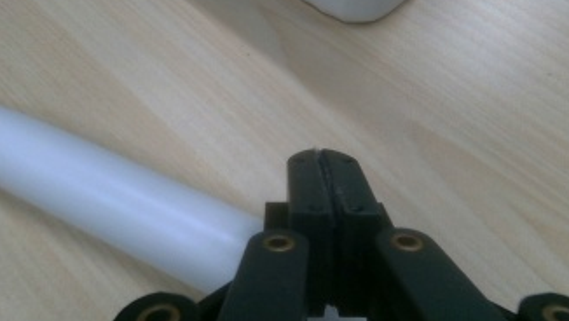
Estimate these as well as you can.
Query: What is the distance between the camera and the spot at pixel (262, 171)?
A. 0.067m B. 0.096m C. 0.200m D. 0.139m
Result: D.
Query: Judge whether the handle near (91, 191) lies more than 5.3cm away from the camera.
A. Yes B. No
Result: A.
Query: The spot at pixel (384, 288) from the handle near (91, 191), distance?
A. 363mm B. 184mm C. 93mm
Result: C.
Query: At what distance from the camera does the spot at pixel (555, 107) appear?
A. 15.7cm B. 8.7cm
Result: A.
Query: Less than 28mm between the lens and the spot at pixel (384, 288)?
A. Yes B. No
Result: B.
